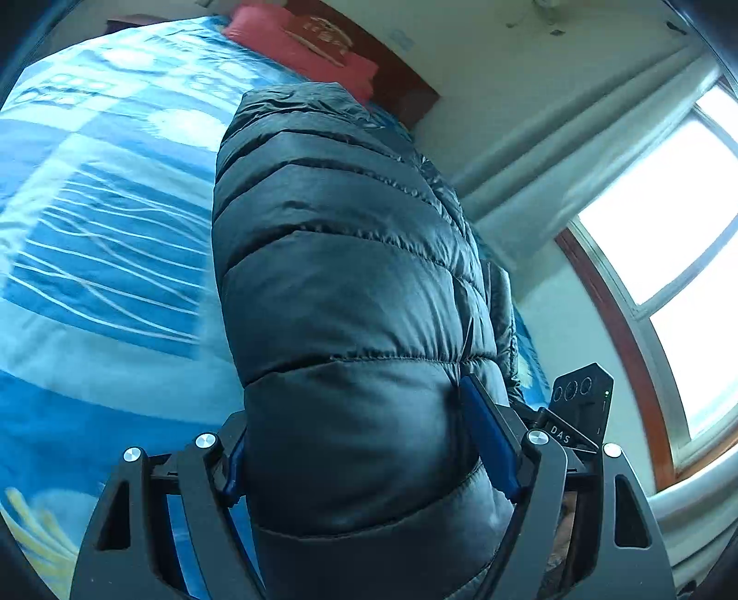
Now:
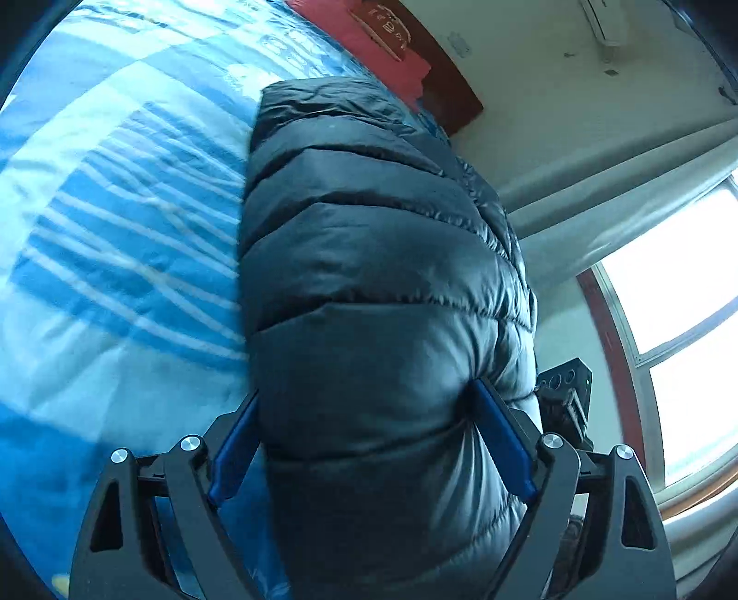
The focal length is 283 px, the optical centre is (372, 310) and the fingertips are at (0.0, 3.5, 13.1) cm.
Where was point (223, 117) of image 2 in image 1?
[140, 161]
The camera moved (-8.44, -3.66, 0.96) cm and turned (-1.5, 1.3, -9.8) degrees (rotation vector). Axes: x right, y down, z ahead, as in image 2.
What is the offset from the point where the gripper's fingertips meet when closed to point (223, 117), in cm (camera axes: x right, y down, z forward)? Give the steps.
Match in image 1: (140, 161)
Lens distortion: too large to triangulate
Depth ≈ 15.8 cm
Right of the camera ≈ -11.4 cm
Down from the camera ≈ -14.8 cm
From the fingertips = (right, down, depth) - fingertips = (-11.4, -14.8, 15.8) - (0.0, 3.5, 13.1) = (-11.4, -18.3, 2.7) cm
Is that point where the fingertips would close? no
